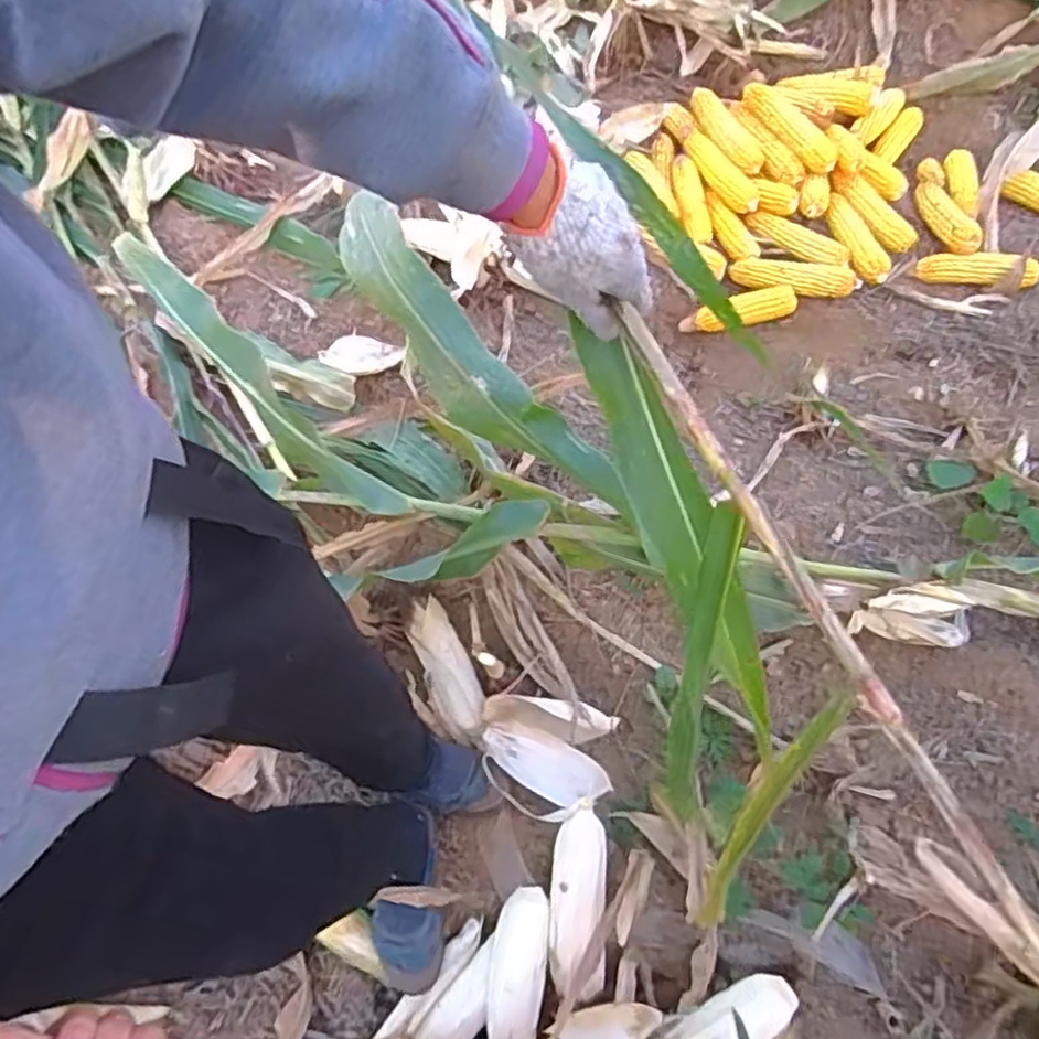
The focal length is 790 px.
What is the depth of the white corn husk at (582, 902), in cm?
100.5
